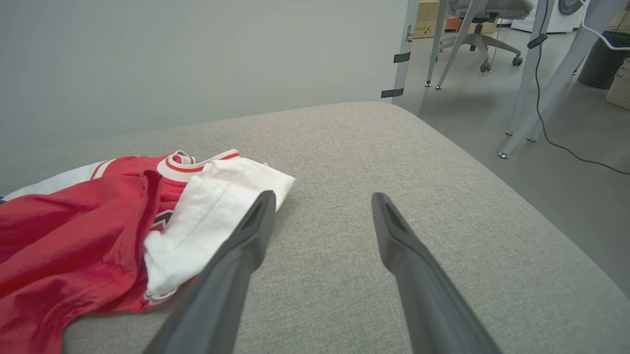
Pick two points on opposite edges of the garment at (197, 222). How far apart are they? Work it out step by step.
Real size ≈ 11.6 cm
Edge pixels: (146, 264), (268, 166)
Size in pixels = √((268 − 146)² + (264 − 166)²) = 156 px
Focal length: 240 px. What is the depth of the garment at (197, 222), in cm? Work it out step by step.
Depth = focal length × real size ÷ size in pixels = 240 × 11.6 ÷ 156 = 17.8 cm
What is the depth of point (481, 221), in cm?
23.0
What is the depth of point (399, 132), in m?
0.369
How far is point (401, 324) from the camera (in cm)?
16.5
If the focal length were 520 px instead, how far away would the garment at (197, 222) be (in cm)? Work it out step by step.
Depth = focal length × real size ÷ size in pixels = 520 × 11.6 ÷ 156 = 38.7 cm
